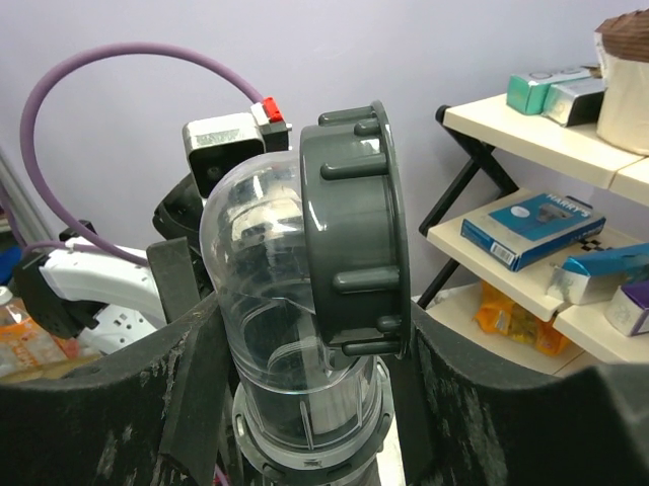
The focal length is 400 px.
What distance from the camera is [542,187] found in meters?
0.747

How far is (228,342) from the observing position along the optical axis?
0.127 m

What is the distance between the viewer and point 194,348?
0.096m

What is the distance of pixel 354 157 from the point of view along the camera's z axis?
0.090m

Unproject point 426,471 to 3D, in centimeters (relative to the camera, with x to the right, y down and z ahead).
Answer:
(2.1, 4.9, 8.5)

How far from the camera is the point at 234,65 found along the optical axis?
567 millimetres

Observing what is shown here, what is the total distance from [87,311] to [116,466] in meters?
0.482

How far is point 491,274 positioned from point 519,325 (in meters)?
0.195

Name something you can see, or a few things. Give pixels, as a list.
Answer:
- ridged dark-grey ring nut [355, 233]

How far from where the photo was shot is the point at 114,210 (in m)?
0.660

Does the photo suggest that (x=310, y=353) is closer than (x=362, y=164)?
No

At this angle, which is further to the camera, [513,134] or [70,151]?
[70,151]

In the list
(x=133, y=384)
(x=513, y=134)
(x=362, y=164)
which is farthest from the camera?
(x=513, y=134)

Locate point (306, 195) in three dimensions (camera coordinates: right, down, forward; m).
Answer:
(-0.005, -0.011, 0.089)

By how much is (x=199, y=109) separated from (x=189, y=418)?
58.0cm

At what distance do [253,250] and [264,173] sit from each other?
0.84 inches

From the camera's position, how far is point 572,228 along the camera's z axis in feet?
1.959

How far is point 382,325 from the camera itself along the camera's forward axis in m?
0.091
